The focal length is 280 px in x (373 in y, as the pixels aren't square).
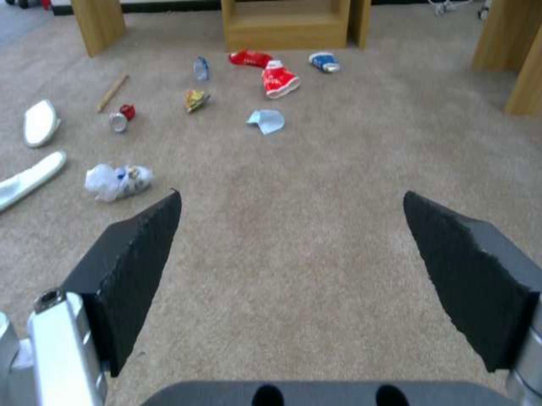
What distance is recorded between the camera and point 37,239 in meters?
0.62

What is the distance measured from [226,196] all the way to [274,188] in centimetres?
12.4

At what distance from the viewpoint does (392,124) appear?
0.88 metres

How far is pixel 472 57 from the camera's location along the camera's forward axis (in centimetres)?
120.2

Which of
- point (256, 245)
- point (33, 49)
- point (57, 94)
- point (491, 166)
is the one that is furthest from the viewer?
point (33, 49)

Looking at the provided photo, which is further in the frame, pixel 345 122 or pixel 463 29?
pixel 463 29

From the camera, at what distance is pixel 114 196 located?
0.68m

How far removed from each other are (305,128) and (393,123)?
0.29 meters

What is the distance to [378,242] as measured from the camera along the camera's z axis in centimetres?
59.6

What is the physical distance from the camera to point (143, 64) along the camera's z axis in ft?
4.11

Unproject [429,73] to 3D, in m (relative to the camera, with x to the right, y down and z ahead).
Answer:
(0.658, -0.404, 1.110)

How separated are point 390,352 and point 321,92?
2.506 ft

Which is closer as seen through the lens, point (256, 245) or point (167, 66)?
point (256, 245)

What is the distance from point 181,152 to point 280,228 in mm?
384

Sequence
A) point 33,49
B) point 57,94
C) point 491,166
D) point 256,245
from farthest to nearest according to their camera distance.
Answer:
point 33,49 → point 57,94 → point 491,166 → point 256,245

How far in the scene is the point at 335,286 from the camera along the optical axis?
533 millimetres

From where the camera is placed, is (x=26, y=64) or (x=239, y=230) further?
(x=26, y=64)

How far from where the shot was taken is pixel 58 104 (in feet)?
3.39

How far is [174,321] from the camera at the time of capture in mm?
498

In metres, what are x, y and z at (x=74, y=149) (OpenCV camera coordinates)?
(-0.623, -0.126, 0.844)

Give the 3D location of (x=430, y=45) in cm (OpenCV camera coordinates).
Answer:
(77.5, -57.3, 130.1)

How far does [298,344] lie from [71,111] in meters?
1.05

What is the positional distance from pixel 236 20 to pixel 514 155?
3.845 ft
